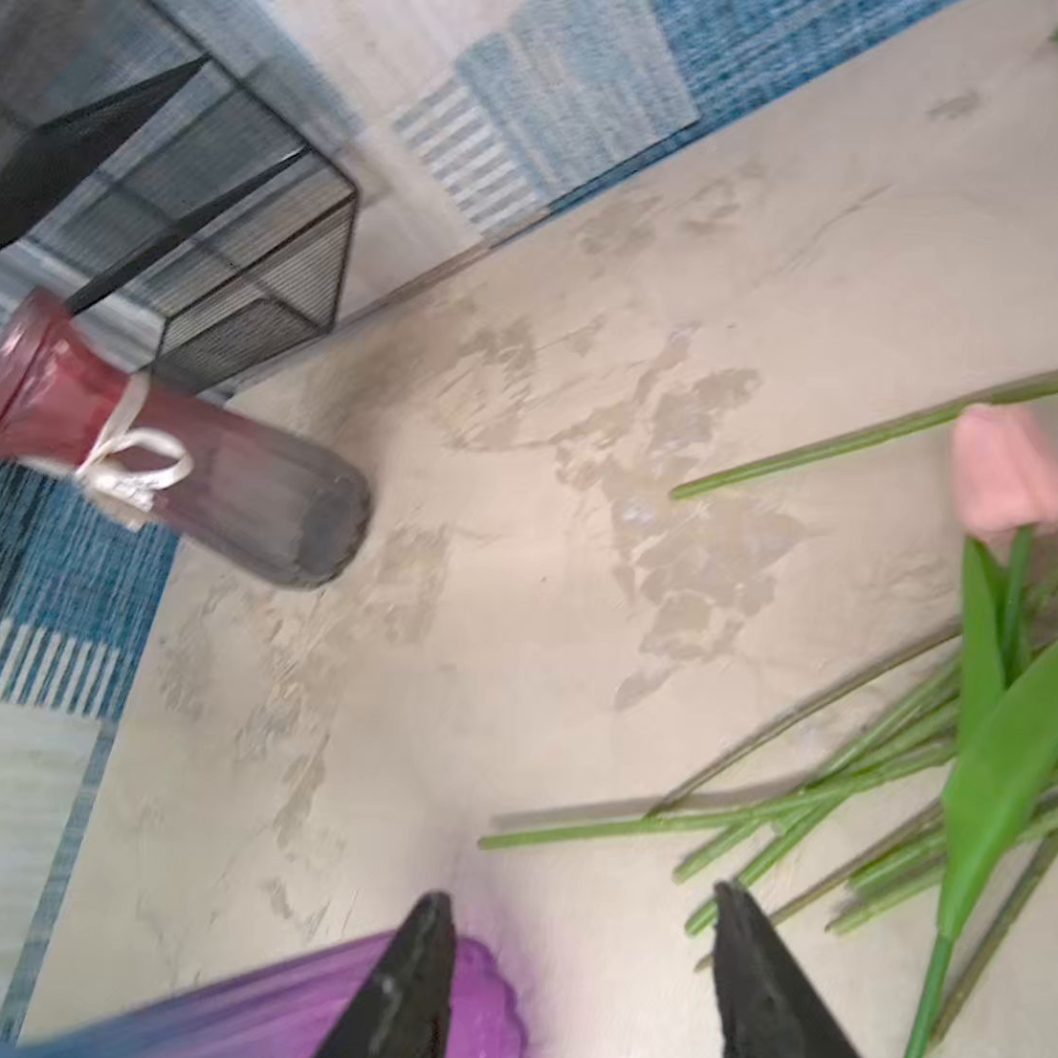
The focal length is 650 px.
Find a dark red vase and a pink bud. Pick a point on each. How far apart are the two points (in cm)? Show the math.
Dark red vase: at (272, 499), depth ≈ 42.8 cm
Pink bud: at (1011, 484), depth ≈ 20.9 cm
Offset in the image plane ≈ 34.5 cm
Depth offset = 42.8 − 20.9 = 21.9 cm
Total distance = √(offset in the image plane² + depth offset²) = √(34.5² + 21.9²) = 40.9 cm
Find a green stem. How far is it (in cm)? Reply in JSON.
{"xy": [941, 946], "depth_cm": 20.0}
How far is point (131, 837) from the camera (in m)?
0.54
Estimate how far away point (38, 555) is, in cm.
64.4
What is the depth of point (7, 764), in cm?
60.8
